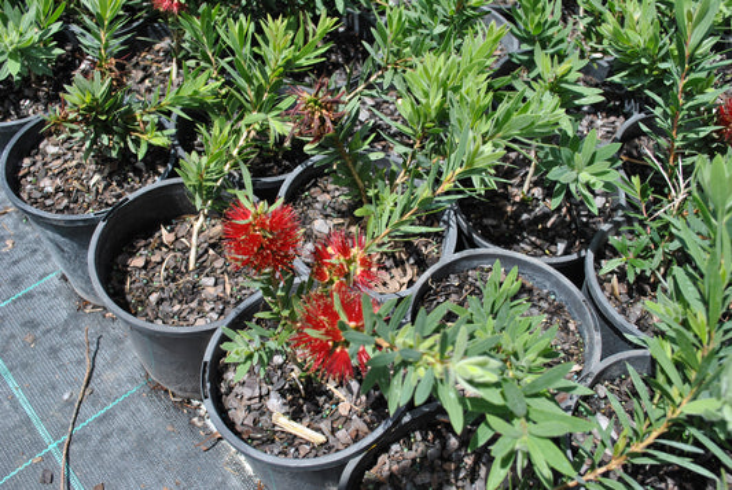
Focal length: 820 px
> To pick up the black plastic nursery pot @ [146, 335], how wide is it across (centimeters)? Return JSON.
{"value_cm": 16.9}
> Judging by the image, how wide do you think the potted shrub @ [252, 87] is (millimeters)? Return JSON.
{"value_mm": 207}
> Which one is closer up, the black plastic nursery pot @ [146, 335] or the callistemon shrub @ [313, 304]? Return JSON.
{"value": "callistemon shrub"}
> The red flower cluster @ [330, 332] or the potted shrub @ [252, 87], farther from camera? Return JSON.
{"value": "potted shrub"}
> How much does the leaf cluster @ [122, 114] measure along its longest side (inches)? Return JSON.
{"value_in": 7.6}
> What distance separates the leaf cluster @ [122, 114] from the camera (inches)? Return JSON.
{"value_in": 38.4}
